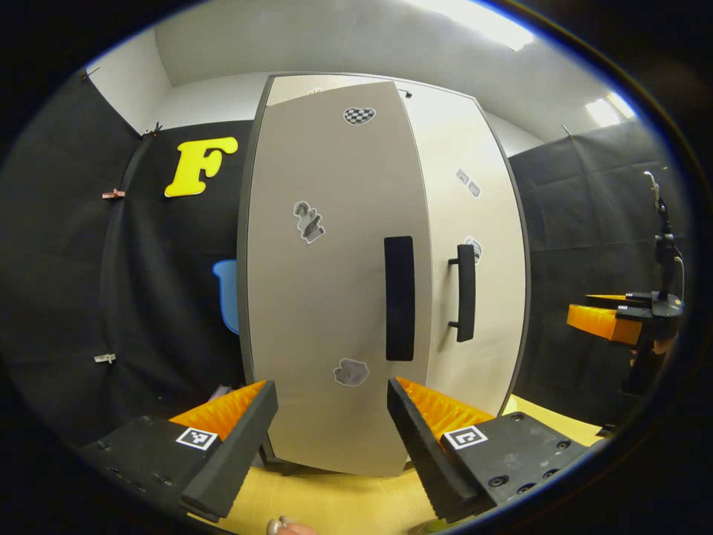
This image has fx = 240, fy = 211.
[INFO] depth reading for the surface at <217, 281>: 74.1 centimetres.
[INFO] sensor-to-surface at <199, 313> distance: 70.2 centimetres.
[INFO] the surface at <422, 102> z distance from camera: 40.6 centimetres.
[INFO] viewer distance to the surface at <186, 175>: 69.0 centimetres.
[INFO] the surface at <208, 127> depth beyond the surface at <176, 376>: 10.0 centimetres.
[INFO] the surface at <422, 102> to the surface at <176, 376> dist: 126.6 centimetres.
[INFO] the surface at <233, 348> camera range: 74.3 centimetres.
